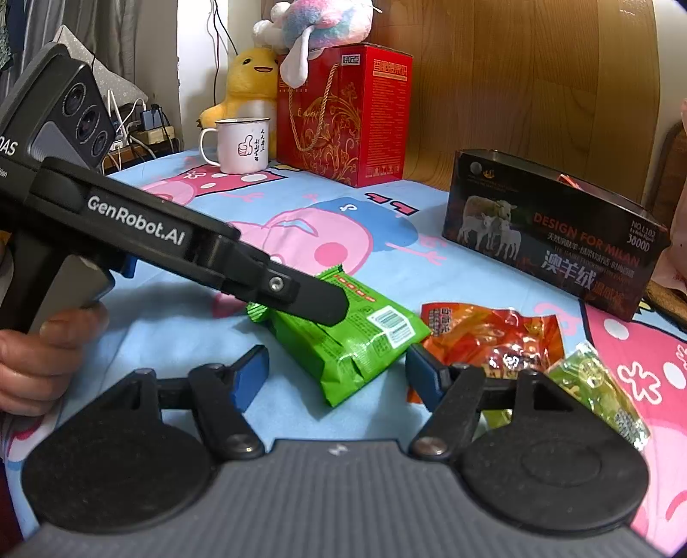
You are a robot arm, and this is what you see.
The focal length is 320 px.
**Question:** Taking depth into account, what's the distance between the red gift box at column 343, row 116 and the white mug at column 240, row 144? No need to be exact.
**Answer:** 6 in

**Question:** Taking depth into account, what's the distance between point column 427, row 159 and the orange-red packet at column 493, row 335? No need to be exact.
**Answer:** 15 in

**Question:** Taking depth into account, what's the distance between point column 344, row 407 and the wooden headboard at column 537, row 86? No need to be exact.
**Answer:** 17 in

**Question:** Taking depth into account, what's the distance between the green packet at column 356, row 339 and point column 183, row 75? No need to be exact.
**Answer:** 31 in

